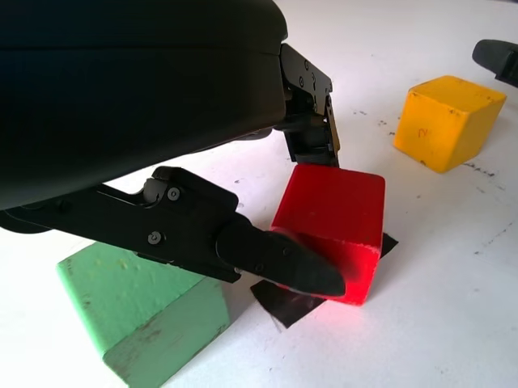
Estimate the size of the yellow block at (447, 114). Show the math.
Physical size ≈ 6.0 cm
Endpoints: (424, 163), (464, 80)
Apparent size = √((464 − 424)² + (163 − 80)²) = 92 px
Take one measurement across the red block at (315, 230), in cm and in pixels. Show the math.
Physical size ≈ 4.4 cm
Endpoints: (273, 223), (381, 242)
Apparent size = √((381 − 273)² + (242 − 223)²) = 110 px
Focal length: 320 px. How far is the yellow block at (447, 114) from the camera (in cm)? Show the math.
Depth = focal length × physical size / apparent size = 320 × 6.0 / 92 = 20.9 cm
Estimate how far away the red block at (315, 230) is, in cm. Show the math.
Depth = focal length × physical size / apparent size = 320 × 4.4 / 110 = 12.8 cm
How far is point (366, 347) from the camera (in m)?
0.141
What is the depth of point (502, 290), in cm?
15.7
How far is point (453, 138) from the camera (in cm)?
19.9
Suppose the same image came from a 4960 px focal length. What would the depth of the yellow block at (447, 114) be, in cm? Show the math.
Depth = focal length × physical size / apparent size = 4960 × 6.0 / 92 = 323.5 cm
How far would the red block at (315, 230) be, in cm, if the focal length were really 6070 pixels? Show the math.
Depth = focal length × physical size / apparent size = 6070 × 4.4 / 110 = 242.8 cm
